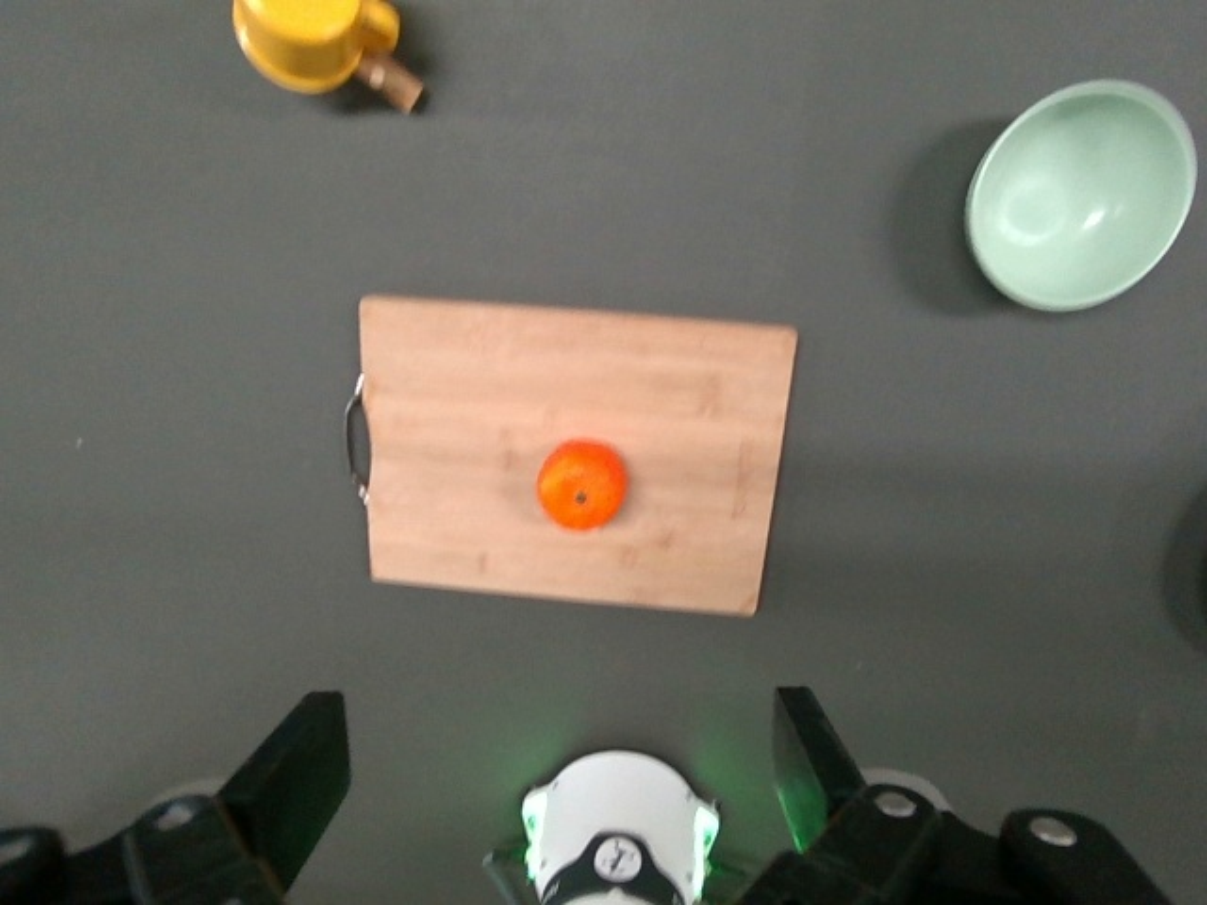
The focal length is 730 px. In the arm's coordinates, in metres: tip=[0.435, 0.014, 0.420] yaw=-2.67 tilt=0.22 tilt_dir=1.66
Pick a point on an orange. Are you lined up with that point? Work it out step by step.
Orange: pixel (583, 485)
Spot straight below the gripper: (638, 386)
Error right in the image ≈ -0.039 m
Error up in the image ≈ -0.062 m
Image right, in the arm's axes = (cos(yaw), sin(yaw)) = (cos(-2.67), sin(-2.67)) = (-0.891, -0.454)
Image up, in the arm's axes = (-sin(yaw), cos(yaw)) = (0.454, -0.891)
Move = error right × image right + error up × image up = -0.039 × (-0.891, -0.454) + (-0.062) × (0.454, -0.891) = (0.007, 0.073) m
New position = tip + move = (0.435, 0.014) + (0.007, 0.073) = (0.442, 0.087) m
Length of the move = √(0.007² + 0.073²) = 0.073 m
Lined up (within 0.02 m)? 0.073 ≥ 0.02, so no
